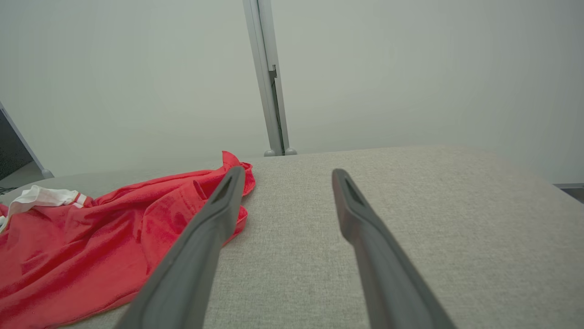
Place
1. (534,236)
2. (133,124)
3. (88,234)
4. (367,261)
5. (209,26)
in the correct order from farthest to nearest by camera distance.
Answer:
1. (133,124)
2. (209,26)
3. (88,234)
4. (534,236)
5. (367,261)

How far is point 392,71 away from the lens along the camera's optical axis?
591 mm

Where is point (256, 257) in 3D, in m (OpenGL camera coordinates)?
(-0.035, -0.097, -0.224)

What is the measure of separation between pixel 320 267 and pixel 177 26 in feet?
2.24

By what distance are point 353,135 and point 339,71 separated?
197mm

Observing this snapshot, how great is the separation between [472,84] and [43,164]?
5.109ft

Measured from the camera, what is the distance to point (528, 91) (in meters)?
0.57

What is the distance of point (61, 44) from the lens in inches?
24.71

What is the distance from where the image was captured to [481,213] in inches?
9.50

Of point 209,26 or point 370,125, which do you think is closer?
point 209,26

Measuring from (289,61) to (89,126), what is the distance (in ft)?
2.41

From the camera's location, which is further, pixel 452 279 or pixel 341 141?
pixel 341 141

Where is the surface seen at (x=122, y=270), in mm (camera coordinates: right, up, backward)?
(-166, -108, -214)

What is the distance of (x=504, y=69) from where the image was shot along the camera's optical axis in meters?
0.55

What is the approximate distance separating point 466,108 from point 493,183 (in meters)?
0.44

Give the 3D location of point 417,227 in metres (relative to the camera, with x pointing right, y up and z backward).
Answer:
(0.136, -0.070, -0.235)

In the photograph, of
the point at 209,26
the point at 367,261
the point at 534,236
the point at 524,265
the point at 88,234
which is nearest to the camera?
the point at 367,261

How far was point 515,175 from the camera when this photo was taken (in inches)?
11.59

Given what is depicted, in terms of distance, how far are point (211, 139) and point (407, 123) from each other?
0.62m

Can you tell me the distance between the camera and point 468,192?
27.3 centimetres

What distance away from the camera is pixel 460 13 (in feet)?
1.68

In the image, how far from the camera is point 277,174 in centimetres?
36.5

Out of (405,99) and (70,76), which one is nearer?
(405,99)
